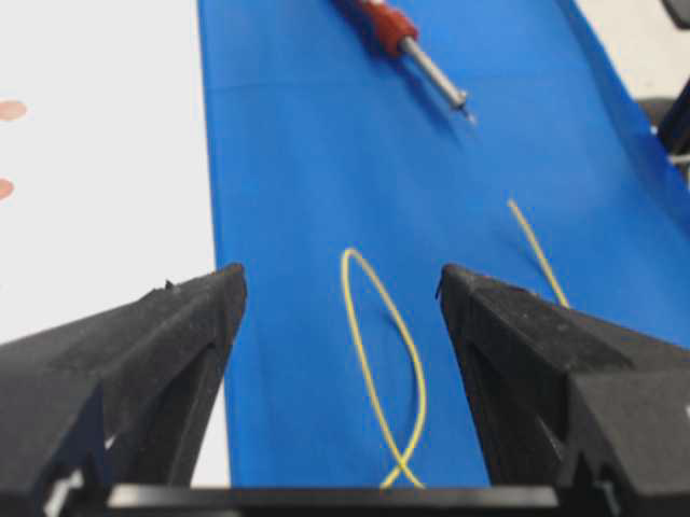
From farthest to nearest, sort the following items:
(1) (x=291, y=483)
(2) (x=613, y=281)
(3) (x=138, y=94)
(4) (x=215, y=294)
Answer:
1. (3) (x=138, y=94)
2. (2) (x=613, y=281)
3. (1) (x=291, y=483)
4. (4) (x=215, y=294)

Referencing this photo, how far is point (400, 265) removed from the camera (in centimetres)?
39.9

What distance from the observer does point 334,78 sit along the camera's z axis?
0.498 meters

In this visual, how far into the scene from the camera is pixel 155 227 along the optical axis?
39.5 centimetres

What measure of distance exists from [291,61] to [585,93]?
22.0 centimetres

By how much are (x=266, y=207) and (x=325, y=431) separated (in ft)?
0.485

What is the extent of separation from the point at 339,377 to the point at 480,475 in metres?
0.083

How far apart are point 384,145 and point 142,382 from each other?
0.374m

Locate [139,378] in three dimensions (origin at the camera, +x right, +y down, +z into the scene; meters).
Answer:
(-0.028, 0.018, 0.101)

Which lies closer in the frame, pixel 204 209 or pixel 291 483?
pixel 291 483

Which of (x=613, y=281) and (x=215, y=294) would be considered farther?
(x=613, y=281)

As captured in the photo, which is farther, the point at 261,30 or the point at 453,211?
the point at 261,30

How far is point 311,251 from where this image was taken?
0.399 metres

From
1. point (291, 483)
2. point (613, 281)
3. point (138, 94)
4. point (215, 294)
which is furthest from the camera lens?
point (138, 94)

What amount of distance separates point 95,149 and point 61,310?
0.388ft

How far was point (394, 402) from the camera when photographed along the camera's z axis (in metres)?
0.344

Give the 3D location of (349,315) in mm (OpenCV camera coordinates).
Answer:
(9, 33, 372)

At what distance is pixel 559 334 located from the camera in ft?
0.353

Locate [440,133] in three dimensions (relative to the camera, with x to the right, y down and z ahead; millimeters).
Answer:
(74, -83, 472)

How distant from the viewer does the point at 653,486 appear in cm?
7.4

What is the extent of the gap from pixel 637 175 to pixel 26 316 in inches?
15.20

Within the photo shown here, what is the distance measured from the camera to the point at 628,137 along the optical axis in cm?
47.9

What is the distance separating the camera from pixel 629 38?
54.8cm
